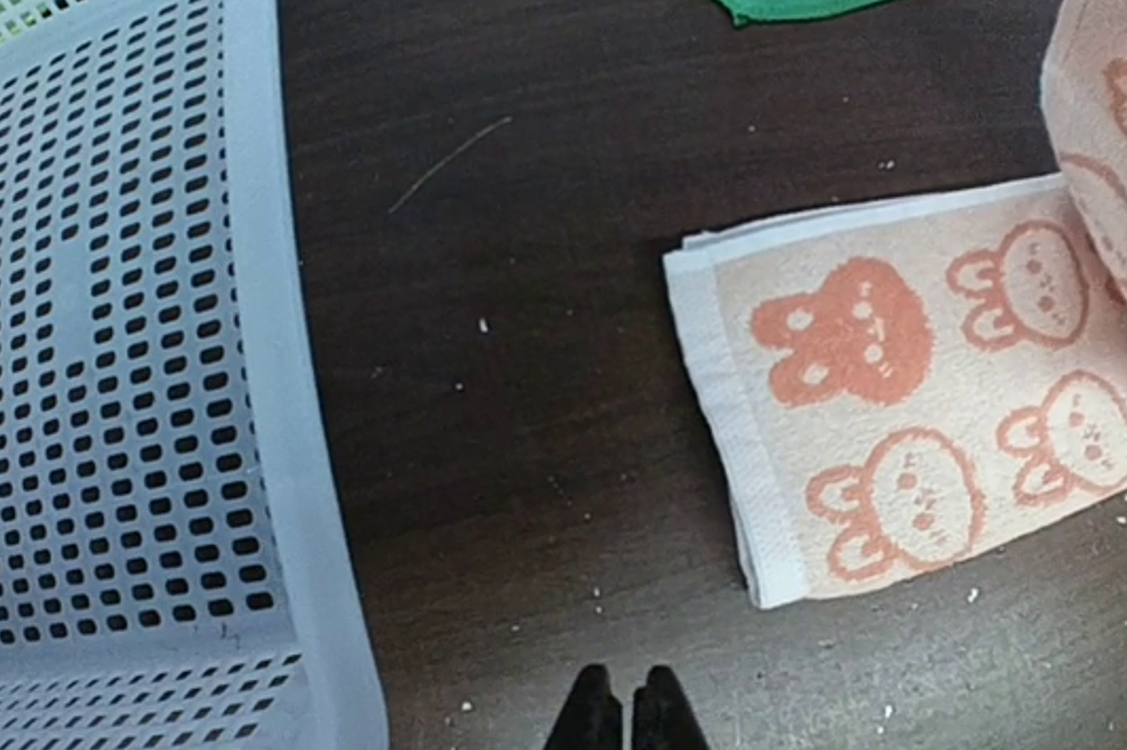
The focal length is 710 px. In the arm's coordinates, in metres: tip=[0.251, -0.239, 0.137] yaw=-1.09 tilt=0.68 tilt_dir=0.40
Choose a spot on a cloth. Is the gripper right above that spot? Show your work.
Cloth: at (933, 376)
Spot straight below the gripper: (601, 595)
Offset right in the picture ~ 0.113 m
Offset up in the picture ~ 0.071 m
Picture right, in the arm's axes = (cos(yaw), sin(yaw)) = (cos(-1.09), sin(-1.09)) = (0.462, -0.887)
Picture up, in the arm's axes = (-sin(yaw), cos(yaw)) = (0.887, 0.462)
Move = offset right * picture right + offset up * picture up = 0.113 * (0.462, -0.887) + 0.071 * (0.887, 0.462) = (0.115, -0.067) m
New position = tip + move = (0.251, -0.239) + (0.115, -0.067) = (0.366, -0.306) m
Length of the move = sqrt(0.115**2 + (-0.067)**2) = 0.133 m
Lined up (within 0.02 m)? 0.133 >= 0.02, so no
